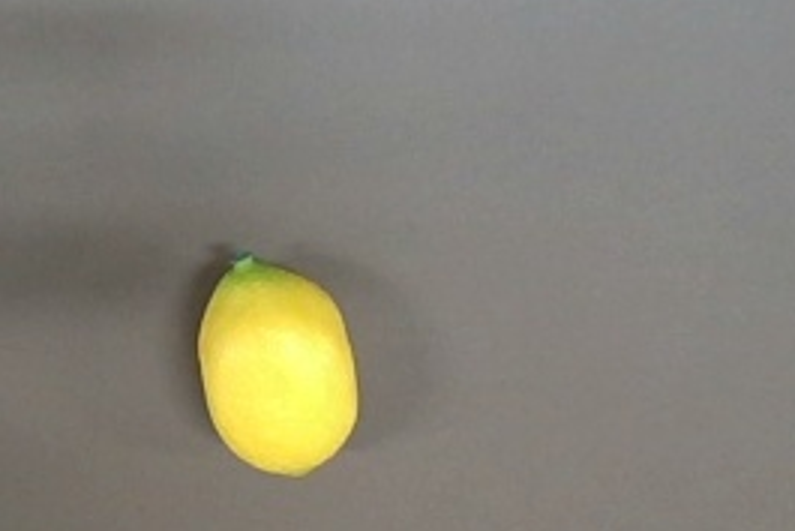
Q1. The lemon: how wide? (Unit: millimetres) Format: JSON
A1. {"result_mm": 58}

